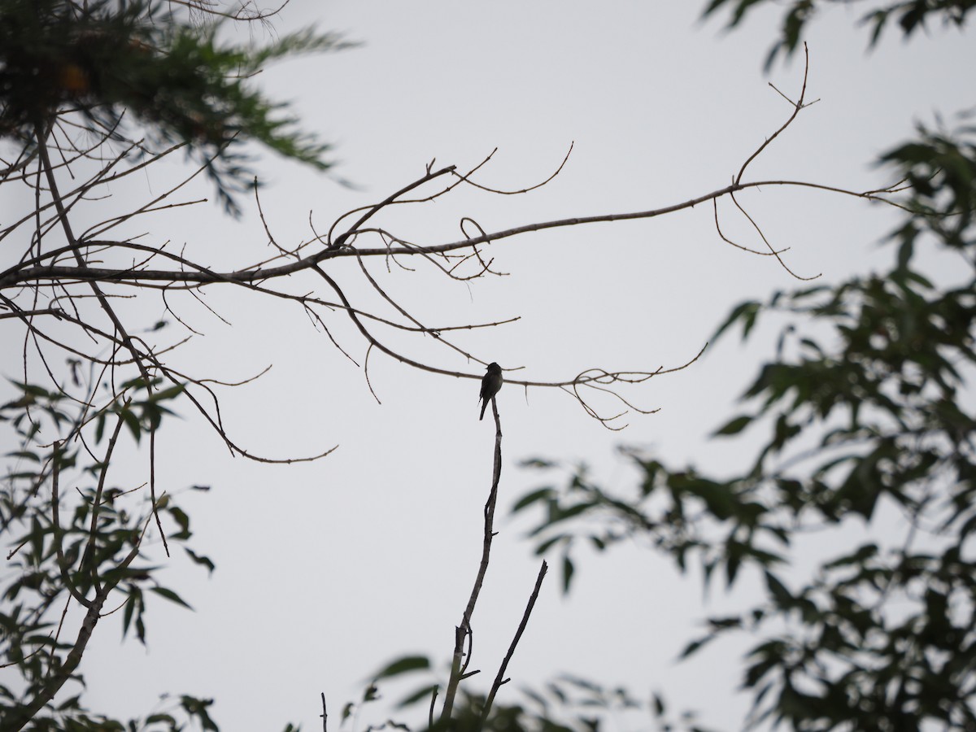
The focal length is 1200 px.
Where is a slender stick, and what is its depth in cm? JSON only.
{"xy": [514, 643], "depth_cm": 302.2}
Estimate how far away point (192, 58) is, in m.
3.007
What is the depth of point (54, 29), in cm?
287.4
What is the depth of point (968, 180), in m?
3.109
